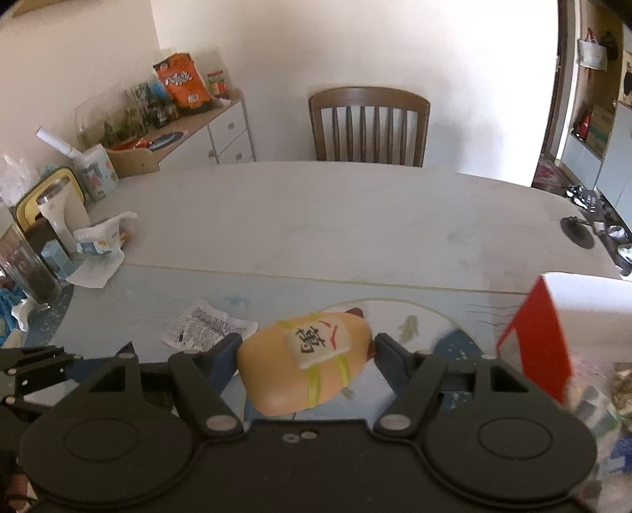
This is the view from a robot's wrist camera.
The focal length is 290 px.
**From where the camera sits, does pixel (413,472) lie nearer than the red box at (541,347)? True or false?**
true

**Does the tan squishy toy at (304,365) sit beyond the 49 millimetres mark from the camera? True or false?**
true

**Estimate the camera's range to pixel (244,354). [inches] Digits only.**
4.6

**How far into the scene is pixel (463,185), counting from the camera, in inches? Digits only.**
18.2

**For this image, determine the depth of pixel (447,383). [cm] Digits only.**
7.9

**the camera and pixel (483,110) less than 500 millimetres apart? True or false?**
false

